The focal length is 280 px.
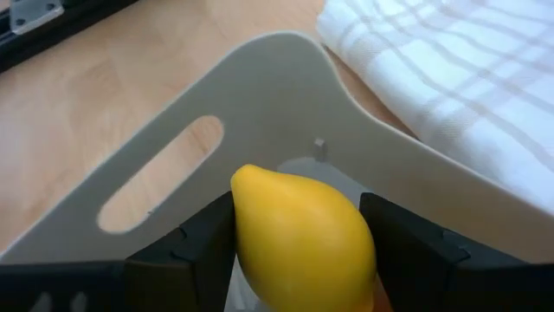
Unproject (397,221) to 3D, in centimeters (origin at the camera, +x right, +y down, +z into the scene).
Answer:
(3.4, 1.8, 8.1)

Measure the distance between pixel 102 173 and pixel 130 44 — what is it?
190 millimetres

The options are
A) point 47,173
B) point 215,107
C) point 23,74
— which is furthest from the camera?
point 23,74

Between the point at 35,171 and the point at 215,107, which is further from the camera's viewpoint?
the point at 35,171

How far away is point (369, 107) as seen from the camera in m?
0.163

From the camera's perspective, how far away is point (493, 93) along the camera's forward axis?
13.1 centimetres

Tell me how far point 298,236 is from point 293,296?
17 mm

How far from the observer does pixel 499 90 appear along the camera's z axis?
0.131m

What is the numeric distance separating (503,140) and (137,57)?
249 millimetres

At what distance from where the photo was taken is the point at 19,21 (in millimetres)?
254

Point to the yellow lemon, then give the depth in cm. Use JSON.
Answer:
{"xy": [298, 234], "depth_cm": 7.8}

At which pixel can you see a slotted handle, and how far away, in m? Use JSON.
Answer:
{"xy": [160, 173], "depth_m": 0.171}

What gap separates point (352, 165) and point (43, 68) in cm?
27.8

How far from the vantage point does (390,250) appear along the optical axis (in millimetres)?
85

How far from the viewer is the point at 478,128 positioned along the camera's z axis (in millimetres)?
121

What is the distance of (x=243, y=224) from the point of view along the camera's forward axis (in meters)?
0.088

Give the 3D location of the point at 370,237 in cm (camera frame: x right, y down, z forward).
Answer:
(2.8, 2.4, 8.5)

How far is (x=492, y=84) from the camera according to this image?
0.437 feet

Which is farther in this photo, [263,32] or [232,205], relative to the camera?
[263,32]
